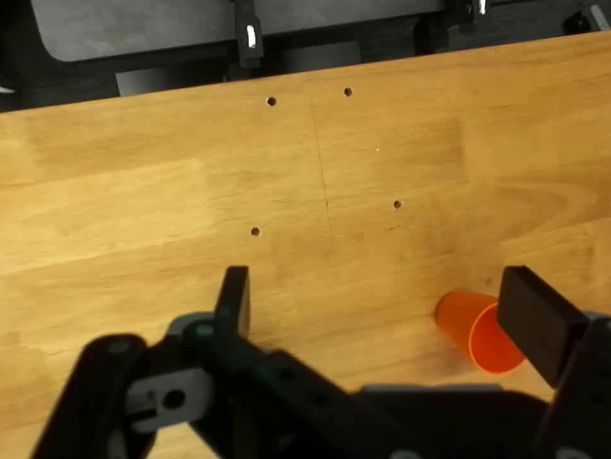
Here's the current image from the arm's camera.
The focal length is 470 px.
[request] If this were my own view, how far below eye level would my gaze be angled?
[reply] 76 degrees
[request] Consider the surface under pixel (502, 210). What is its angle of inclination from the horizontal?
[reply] 0 degrees
